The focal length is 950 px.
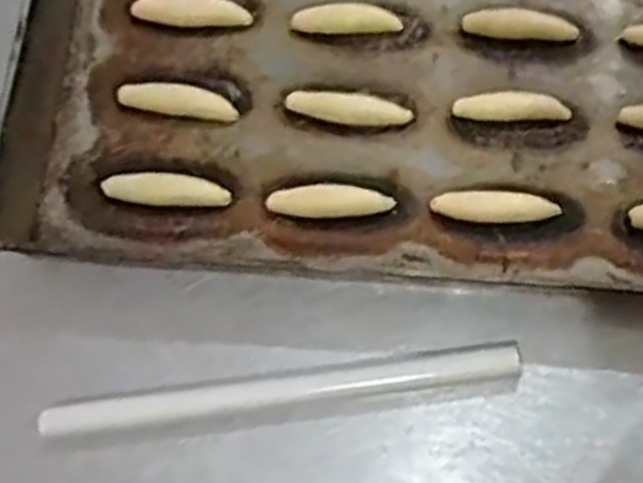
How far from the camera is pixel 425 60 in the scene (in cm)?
62.3

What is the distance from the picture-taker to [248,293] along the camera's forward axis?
24.18 inches

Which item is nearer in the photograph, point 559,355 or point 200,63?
point 559,355

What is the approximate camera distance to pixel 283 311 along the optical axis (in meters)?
0.610

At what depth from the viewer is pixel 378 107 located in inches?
24.23

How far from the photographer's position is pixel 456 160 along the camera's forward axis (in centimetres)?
60.5

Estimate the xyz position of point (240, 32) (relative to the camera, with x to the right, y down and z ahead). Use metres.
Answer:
(-0.052, -0.140, 0.649)

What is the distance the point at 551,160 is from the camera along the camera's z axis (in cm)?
59.3

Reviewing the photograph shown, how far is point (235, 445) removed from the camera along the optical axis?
59.4 centimetres

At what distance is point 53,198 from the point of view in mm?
633

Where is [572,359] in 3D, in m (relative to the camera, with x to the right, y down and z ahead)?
(0.155, 0.073, 0.573)

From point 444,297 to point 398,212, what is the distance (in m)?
0.062

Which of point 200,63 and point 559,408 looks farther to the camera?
point 200,63

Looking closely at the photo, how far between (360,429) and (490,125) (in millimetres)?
210

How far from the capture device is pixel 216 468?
59.3 centimetres

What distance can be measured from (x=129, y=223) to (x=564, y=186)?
275 millimetres

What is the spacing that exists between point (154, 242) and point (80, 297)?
0.186 feet

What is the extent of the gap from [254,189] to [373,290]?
10.1 cm

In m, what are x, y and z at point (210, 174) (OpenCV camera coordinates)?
(-0.069, -0.043, 0.627)

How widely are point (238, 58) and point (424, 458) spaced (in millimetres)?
287
